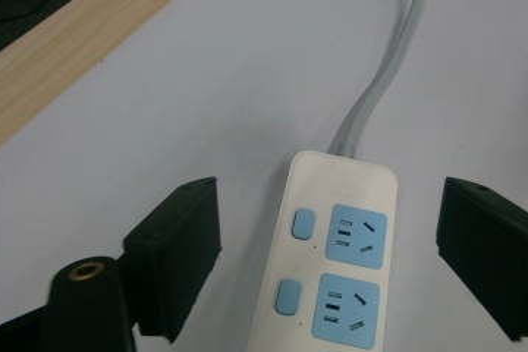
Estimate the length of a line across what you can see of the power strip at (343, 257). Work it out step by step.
Actual size ≈ 7.0 cm
Opposite edges: (271, 250), (389, 262)
Apparent size = sqrt((389 - 271)^2 + (262 - 250)^2) = 119 px
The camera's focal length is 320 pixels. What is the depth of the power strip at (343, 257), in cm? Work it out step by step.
Distance from the camera = focal length * actual size / apparent size = 320 * 7.0 / 119 = 18.8 cm
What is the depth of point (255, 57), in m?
0.27
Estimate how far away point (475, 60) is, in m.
0.29
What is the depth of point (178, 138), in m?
0.24
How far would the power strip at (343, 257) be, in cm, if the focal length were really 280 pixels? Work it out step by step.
Distance from the camera = focal length * actual size / apparent size = 280 * 7.0 / 119 = 16.5 cm
